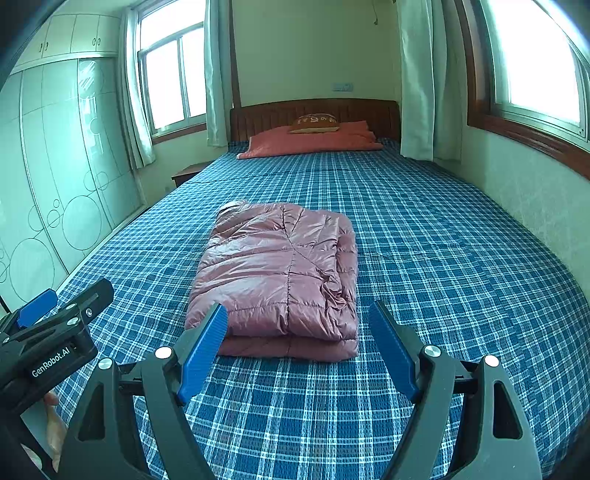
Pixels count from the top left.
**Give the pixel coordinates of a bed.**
(442, 259)

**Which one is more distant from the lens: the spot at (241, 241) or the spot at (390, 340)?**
spot at (241, 241)

